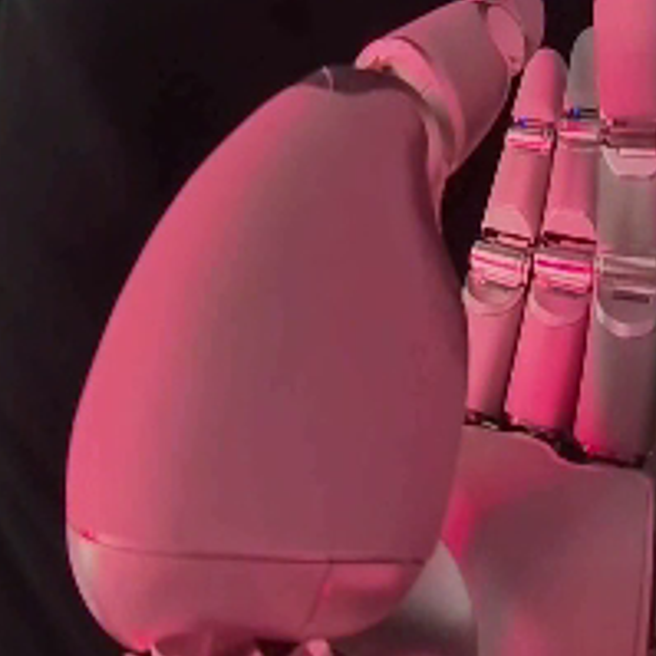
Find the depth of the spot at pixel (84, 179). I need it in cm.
82 cm from the camera.
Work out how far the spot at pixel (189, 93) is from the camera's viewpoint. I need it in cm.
Depth: 76 cm.
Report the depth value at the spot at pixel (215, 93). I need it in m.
Around 0.74 m.
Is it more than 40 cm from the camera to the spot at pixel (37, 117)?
yes
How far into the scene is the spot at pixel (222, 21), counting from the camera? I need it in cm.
Roughly 74 cm.
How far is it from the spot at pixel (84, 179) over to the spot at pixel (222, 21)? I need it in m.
I get 0.37 m.
